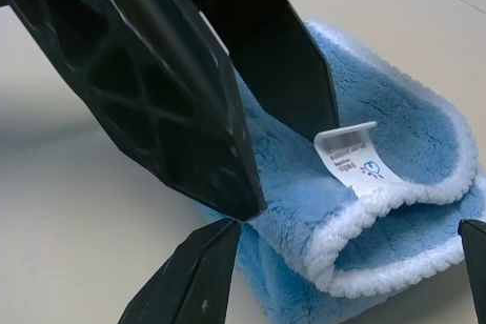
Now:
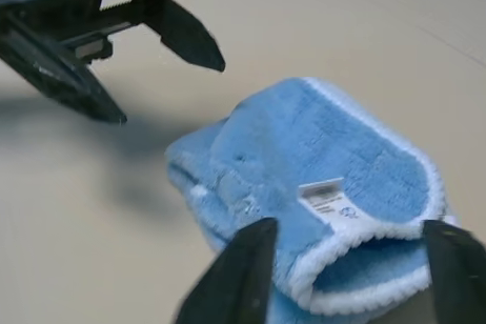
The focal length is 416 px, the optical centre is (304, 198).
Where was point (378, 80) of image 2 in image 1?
[368, 35]
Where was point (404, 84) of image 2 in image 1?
[397, 39]
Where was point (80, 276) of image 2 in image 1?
[38, 254]
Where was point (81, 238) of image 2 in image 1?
[39, 212]
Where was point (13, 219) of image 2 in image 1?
out of view
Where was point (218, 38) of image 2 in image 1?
out of view
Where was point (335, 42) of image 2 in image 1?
out of view
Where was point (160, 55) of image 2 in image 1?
hidden
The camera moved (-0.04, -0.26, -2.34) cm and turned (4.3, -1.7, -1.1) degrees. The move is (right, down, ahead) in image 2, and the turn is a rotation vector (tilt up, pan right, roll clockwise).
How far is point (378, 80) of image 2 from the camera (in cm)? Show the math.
In image 1: (368, 35)
Lens distortion: small
Without the rotation = (368, 35) rotated by (-4.3, 1.7, 1.1) degrees = (382, 71)
Shift in y = 71 - 80 = -9 px, too small to triangulate
Depth by eye: about 39.3 cm
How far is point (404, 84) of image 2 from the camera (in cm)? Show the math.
In image 1: (397, 39)
Lens distortion: small
Without the rotation = (397, 39) rotated by (-4.3, 1.7, 1.1) degrees = (410, 75)
Shift in y = 75 - 84 = -9 px, too small to triangulate
Depth by eye: about 39.5 cm
